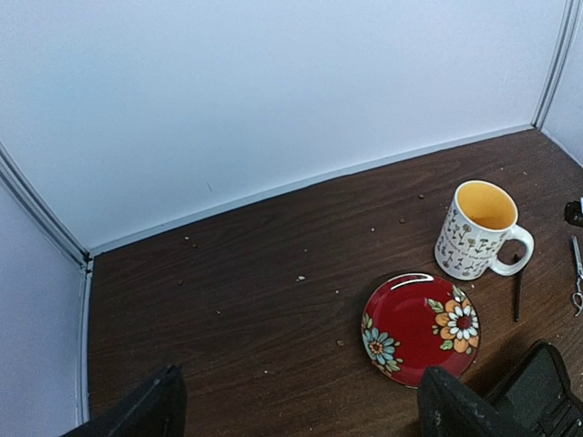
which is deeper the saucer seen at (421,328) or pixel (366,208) Pixel (366,208)
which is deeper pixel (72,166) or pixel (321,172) Pixel (321,172)
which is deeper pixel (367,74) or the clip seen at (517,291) Pixel (367,74)
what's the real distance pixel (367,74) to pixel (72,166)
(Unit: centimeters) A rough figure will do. Approx. 51 cm
